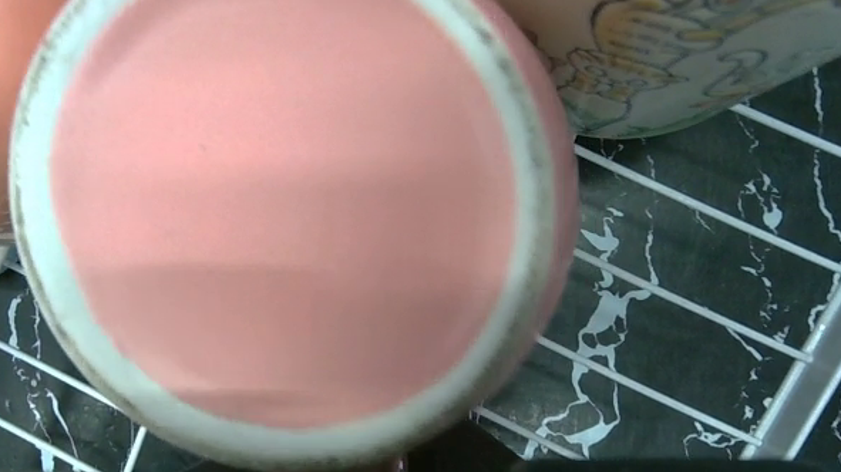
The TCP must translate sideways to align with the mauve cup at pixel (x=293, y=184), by 4 millimetres to the left.
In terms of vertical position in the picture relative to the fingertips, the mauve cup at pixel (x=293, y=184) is further up.
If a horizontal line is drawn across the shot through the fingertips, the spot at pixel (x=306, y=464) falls below it.
